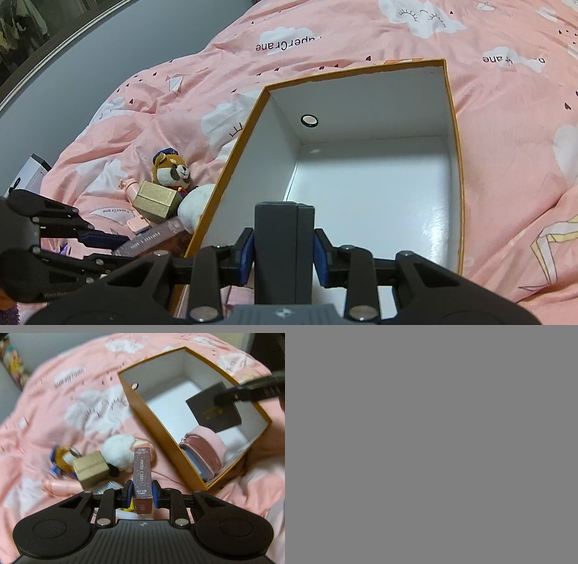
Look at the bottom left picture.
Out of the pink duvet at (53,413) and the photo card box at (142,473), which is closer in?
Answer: photo card box
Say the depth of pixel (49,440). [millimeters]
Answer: 304
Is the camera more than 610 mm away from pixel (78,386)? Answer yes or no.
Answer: No
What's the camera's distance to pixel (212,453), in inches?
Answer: 7.3
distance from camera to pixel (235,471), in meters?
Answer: 0.242
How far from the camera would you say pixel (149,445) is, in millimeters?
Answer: 262
